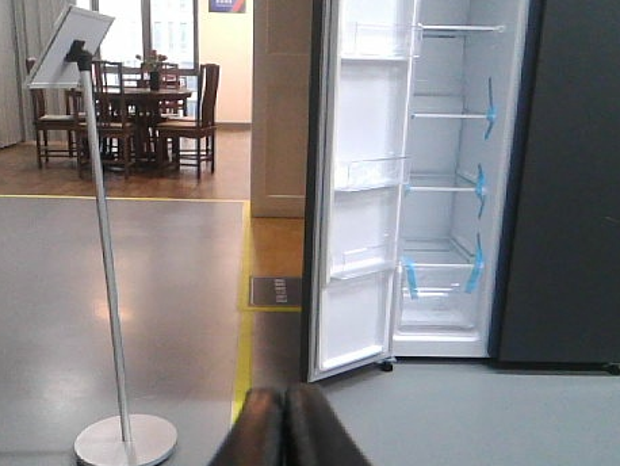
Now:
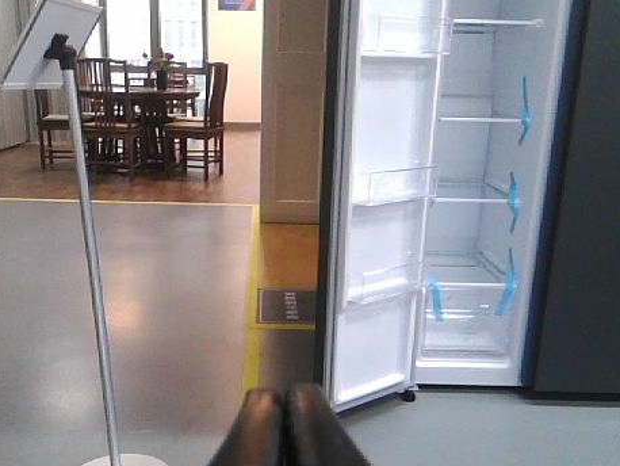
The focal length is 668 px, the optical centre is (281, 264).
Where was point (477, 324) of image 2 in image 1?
[448, 301]
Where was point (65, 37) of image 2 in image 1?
[82, 42]
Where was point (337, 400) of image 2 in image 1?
[322, 367]
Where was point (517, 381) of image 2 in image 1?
[485, 352]
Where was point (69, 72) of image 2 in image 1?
[86, 75]
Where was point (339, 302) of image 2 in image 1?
[322, 278]
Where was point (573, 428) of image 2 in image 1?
[533, 392]
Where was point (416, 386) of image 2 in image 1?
[393, 358]
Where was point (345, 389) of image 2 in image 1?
[329, 358]
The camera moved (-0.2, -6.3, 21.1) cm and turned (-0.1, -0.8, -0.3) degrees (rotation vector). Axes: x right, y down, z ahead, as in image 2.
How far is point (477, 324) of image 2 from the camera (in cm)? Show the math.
Match in image 1: (448, 301)
Lens distortion: small
Corrected for the turn = (448, 301) rotated by (0.1, 0.8, 0.3) degrees = (458, 301)
Disparity in y = 301 − 324 = -23 px
Pixels from centre = 301 − 264 = 37 px
Depth = (focal length × move down − pixels from centre × move ahead) / disparity = (668 × (-6.3) − 37 × 21.1) / (-23) = (-4208.4 − 780.7) / (-23) = -4989.1 / (-23) = 216.9 cm
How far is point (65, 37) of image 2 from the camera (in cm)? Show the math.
Match in image 1: (82, 42)
Lens distortion: small
Corrected for the turn = (82, 42) rotated by (0.1, 0.8, 0.3) degrees = (93, 41)
Disparity in x = 93 − 65 = 28 px
Pixels from centre = 93 − 281 = -188 px
Depth = (focal length × move right − pixels from centre × move ahead) / disparity = (668 × (-0.2) − (-188) × 21.1) / 28 = (-133.6 − (-3966.8)) / 28 = 3833.2 / 28 = 136.9 cm
